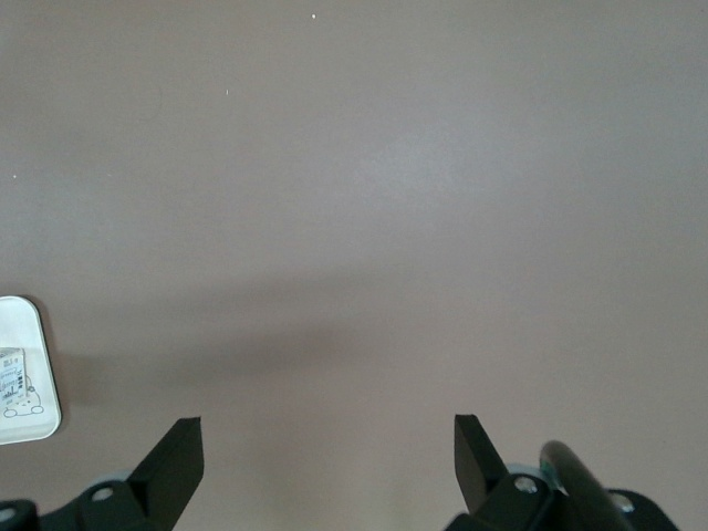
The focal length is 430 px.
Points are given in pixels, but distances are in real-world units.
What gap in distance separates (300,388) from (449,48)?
1.727 ft

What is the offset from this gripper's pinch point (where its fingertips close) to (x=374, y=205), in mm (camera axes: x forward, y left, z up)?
(441, -36, 147)

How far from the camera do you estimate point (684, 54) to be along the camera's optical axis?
57.7cm

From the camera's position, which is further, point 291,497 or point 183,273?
point 291,497

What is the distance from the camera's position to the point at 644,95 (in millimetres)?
584

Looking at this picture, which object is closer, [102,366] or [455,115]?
[455,115]

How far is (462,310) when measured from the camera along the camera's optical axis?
621 mm

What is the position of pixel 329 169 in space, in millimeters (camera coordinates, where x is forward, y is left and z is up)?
(599, 39, 136)

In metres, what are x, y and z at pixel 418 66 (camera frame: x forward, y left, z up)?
(0.582, -0.085, 0.274)

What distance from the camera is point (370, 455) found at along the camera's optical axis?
64.9 centimetres

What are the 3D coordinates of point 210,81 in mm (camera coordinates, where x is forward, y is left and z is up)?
(586, 201, 256)

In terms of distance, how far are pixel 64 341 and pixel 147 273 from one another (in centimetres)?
16.6

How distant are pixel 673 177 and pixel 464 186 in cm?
29.5

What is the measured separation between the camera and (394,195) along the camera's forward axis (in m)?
0.60

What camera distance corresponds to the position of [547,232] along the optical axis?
1.992 feet

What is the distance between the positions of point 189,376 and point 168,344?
0.187 feet

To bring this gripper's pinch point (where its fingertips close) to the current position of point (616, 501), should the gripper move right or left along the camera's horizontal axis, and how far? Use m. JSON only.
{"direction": "right", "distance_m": 0.070}

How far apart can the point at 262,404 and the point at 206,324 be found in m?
0.15

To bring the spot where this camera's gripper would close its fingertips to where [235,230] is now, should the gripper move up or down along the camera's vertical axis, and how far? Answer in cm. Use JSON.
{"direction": "up", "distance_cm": 11.2}

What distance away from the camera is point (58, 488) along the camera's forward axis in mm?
658

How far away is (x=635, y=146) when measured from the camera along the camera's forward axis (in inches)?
23.31

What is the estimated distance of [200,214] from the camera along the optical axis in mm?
608

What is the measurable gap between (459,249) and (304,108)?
292 mm

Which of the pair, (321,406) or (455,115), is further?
(321,406)

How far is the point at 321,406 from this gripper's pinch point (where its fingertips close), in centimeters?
50.1
